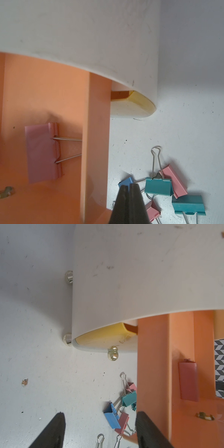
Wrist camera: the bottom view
Left or right: which way must the jaws travel to line up with the teal clip seen at [128, 398]? Answer in a sentence.

With the gripper as reference, the teal clip seen at [128, 398] sits to the right.

Along the line the hand is pointing, how far ahead of the fingertips does the yellow drawer seen at [104, 338] lie? Answer in a sentence.

Measured along the approach axis, the fingertips are short of the yellow drawer seen at [104, 338] by 2.5 in.

Looking at the image, how far left or right of the fingertips is the blue clip seen at [112, 415]? Answer in a sentence.

The left/right gap between the gripper fingers and the blue clip seen at [112, 415] measures 1.7 in to the right.

left/right + up/down from the tool axis to the pink clip seen at [122, 422]
Answer in a sentence.

Lining the jaws up with the pink clip seen at [122, 422] requires a translation of 3.1 in to the right and 9.6 in down.

For the fingers to point straight at the yellow drawer seen at [104, 338], how much horizontal and vertical travel is needed? Answer in a sentence.

To center the yellow drawer seen at [104, 338] on the tool axis, the gripper moves 0.5 in to the right and 1.2 in up.

Up or down, going by the wrist camera, to point the end effector at the blue clip seen at [112, 415]? Answer in a sentence.

In the wrist camera image, pointing straight at the blue clip seen at [112, 415] requires the gripper to move down.

